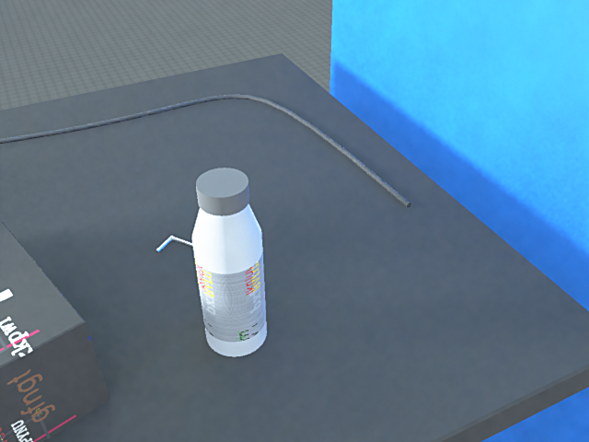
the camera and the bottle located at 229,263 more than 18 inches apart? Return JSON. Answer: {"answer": false}
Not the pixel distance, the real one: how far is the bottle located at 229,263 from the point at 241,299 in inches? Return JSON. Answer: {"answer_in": 1.3}
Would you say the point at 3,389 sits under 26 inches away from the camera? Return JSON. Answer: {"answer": true}
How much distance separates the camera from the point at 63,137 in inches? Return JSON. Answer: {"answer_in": 25.2}
